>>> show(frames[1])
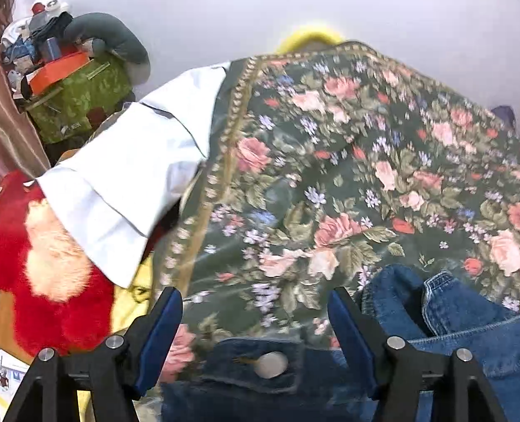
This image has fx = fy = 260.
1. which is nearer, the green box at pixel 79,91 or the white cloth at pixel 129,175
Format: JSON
{"answer": "white cloth"}
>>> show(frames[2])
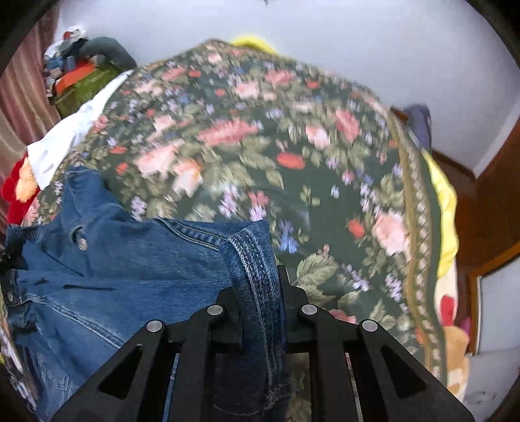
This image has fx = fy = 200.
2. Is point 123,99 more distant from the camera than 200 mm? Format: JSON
{"answer": true}
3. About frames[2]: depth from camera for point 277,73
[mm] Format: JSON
{"answer_mm": 357}
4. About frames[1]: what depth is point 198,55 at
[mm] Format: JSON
{"answer_mm": 1102}
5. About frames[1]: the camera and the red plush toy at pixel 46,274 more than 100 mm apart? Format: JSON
{"answer": true}
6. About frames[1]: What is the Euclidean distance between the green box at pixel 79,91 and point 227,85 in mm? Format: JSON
{"answer_mm": 919}
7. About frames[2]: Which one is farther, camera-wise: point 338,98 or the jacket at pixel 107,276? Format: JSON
{"answer": "point 338,98"}
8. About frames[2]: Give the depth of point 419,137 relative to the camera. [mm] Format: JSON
{"answer_mm": 849}
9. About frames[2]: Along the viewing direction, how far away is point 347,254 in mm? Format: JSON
{"answer_mm": 154}
